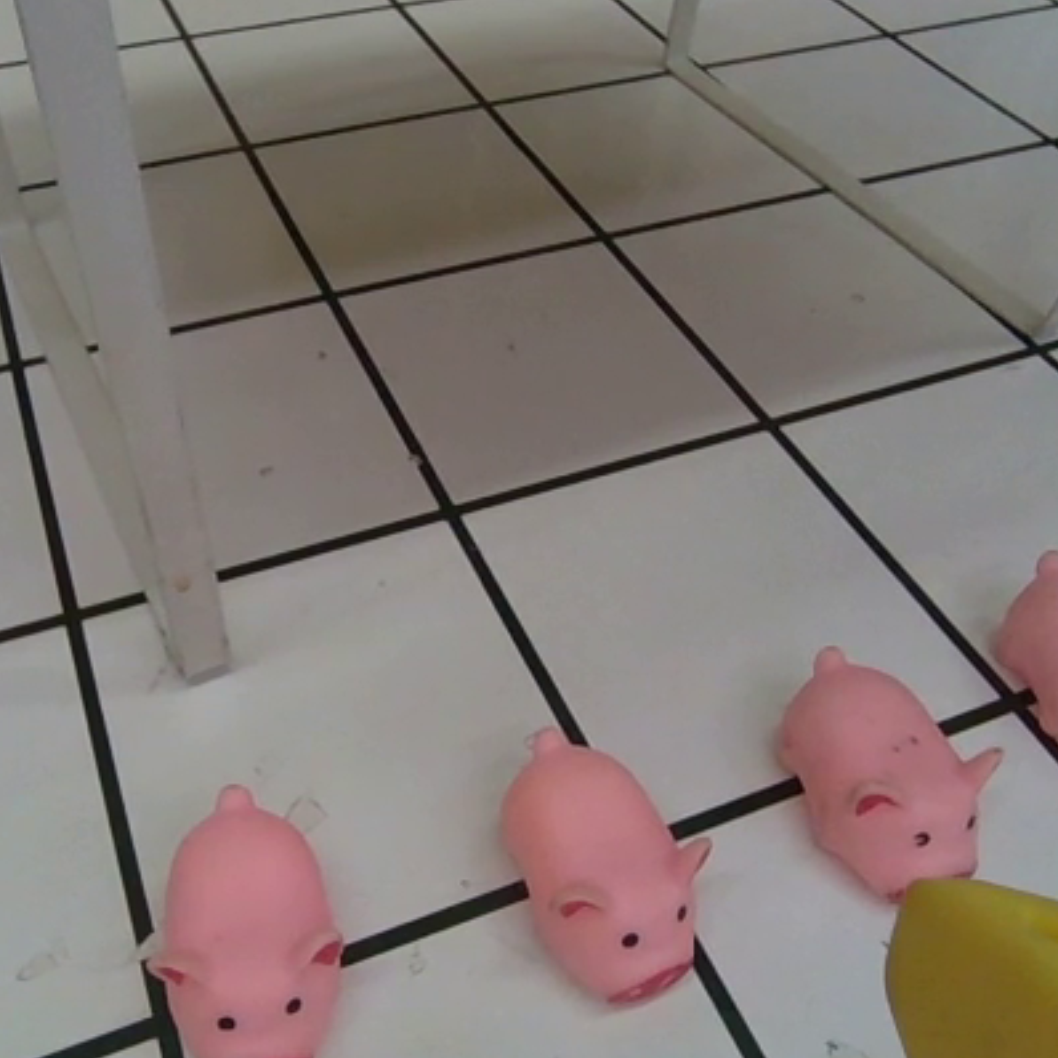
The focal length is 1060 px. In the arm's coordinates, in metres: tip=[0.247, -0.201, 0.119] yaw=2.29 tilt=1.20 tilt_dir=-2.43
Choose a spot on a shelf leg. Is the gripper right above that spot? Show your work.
Shelf leg: at (118, 301)
Going straight down, the gripper lands: below the picture
Error right in the picture ≈ -0.046 m
Error up in the picture ≈ 0.105 m
Picture right, in the arm's axes = (cos(yaw), sin(yaw)) = (cos(2.29), sin(2.29)) = (-0.659, 0.752)
Picture up, in the arm's axes = (-sin(yaw), cos(yaw)) = (-0.752, -0.659)
Move = error right · picture right + error up · picture up = -0.046 · (-0.659, 0.752) + 0.105 · (-0.752, -0.659) = (-0.049, -0.104) m
Target = tip + move = (0.247, -0.201) + (-0.049, -0.104) = (0.198, -0.305) m
Distance to move = √((-0.049)² + (-0.104)²) = 0.115 m
Lined up (within 0.02 m)? 0.115 ≥ 0.02, so no
